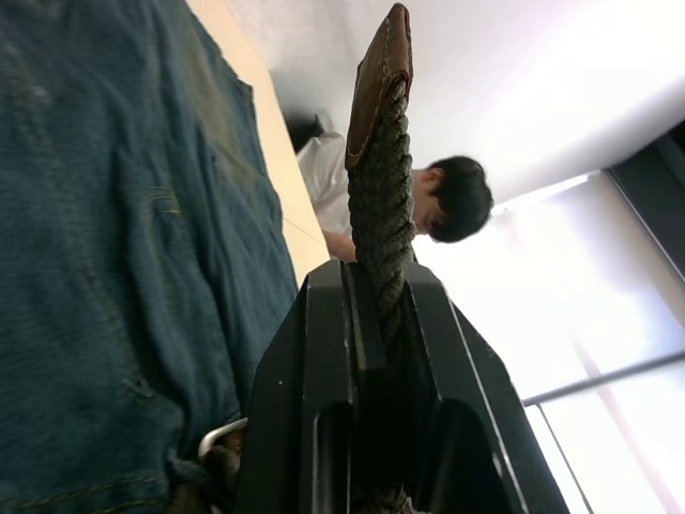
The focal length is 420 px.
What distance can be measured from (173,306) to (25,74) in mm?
117

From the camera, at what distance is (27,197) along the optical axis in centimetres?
15.2

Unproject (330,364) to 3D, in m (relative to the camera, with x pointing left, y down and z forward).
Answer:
(0.001, 0.015, 0.060)

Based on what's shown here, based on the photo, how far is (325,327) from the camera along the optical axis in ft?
0.216

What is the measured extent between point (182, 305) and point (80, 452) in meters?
0.091

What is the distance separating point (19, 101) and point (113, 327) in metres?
0.097

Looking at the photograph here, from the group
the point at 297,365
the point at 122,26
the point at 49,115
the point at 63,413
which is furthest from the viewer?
the point at 122,26

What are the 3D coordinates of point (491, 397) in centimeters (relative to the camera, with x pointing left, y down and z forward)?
(-2.1, 1.9, 5.8)

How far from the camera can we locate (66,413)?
0.437 feet

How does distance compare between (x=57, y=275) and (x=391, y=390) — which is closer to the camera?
(x=391, y=390)

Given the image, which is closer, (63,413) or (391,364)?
(391,364)

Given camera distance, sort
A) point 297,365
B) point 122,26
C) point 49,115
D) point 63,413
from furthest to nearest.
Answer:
point 122,26
point 49,115
point 63,413
point 297,365

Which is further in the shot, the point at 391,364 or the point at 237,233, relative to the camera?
the point at 237,233

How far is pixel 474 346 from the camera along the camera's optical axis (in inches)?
2.52

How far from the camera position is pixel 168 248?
0.229m

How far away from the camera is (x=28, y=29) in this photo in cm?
18.9

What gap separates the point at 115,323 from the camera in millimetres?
169

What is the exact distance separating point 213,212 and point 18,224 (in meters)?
0.155

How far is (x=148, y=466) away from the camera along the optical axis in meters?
0.150

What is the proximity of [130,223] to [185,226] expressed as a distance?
0.054 m

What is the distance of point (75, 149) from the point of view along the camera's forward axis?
18.9 cm

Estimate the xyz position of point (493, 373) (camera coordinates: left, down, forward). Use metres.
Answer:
(-0.022, 0.017, 0.061)

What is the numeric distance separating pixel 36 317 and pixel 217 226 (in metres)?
0.161
